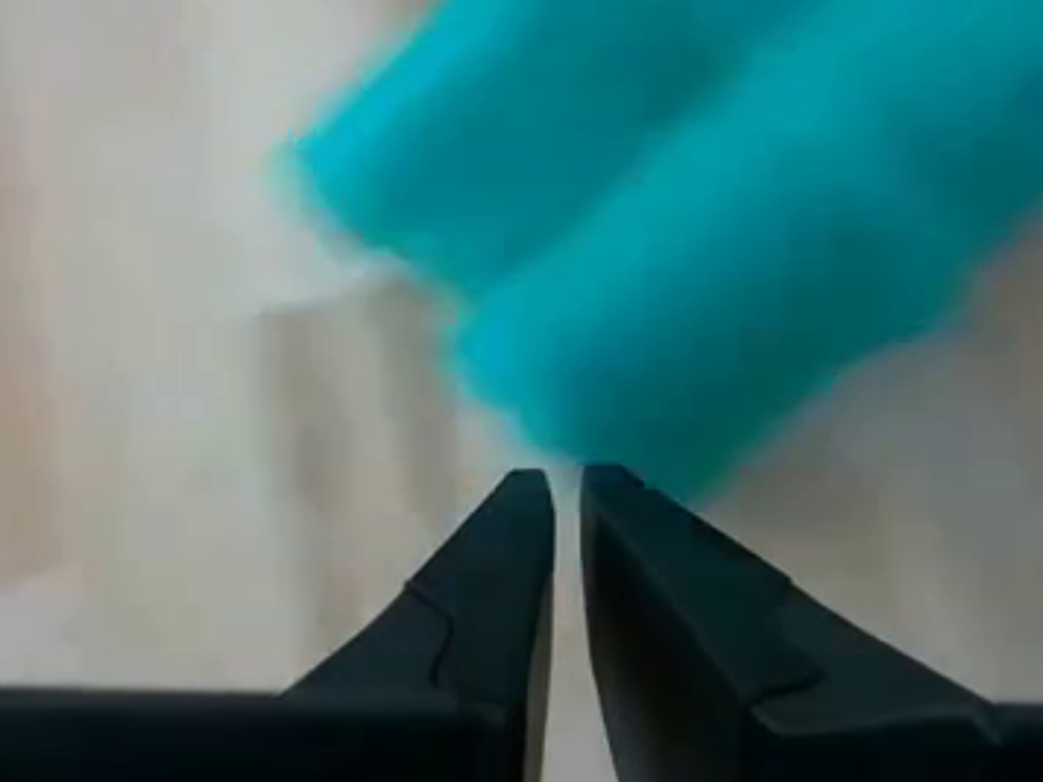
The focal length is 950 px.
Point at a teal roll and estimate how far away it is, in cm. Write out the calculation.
Position in the image: (909, 118)
Edge pixels: (797, 27), (998, 244)
Apparent size = sqrt((998 - 797)^2 + (244 - 27)^2) = 296 px
True size: about 3.7 cm
Distance from the camera = focal length * true size / apparent size = 950 * 3.7 / 296 = 11.9 cm
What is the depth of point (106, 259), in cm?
17.0
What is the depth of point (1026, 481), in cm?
13.1
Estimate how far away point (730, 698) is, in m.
0.060
